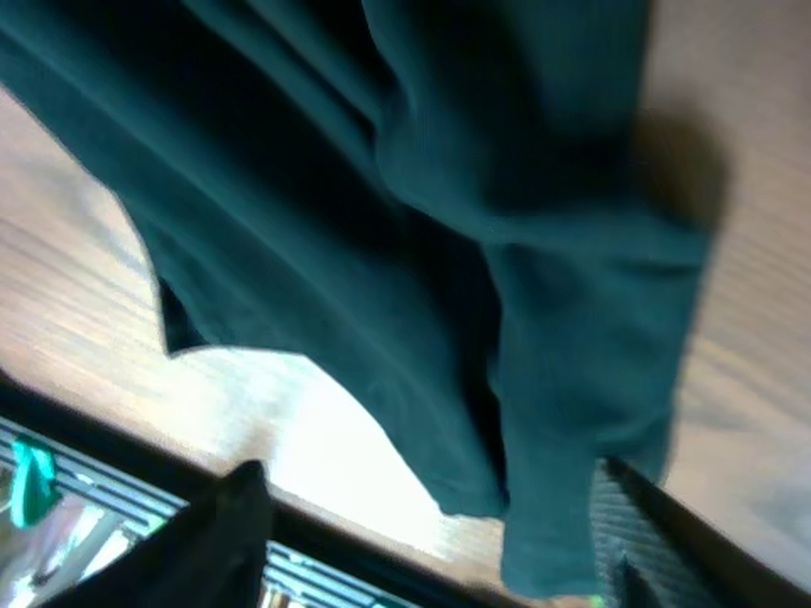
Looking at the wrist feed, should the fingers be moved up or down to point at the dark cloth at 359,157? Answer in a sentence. Judging by the wrist camera, the tool tip reaches alignment with the dark cloth at 359,157 by moving up.
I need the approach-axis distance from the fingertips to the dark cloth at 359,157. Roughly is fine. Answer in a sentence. In the gripper's forward direction, the gap from the tips to the dark cloth at 359,157 measures 11 cm.
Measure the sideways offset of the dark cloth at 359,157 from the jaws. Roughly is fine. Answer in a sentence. Laterally, the dark cloth at 359,157 lies away from the gripper tips by 2 cm left.
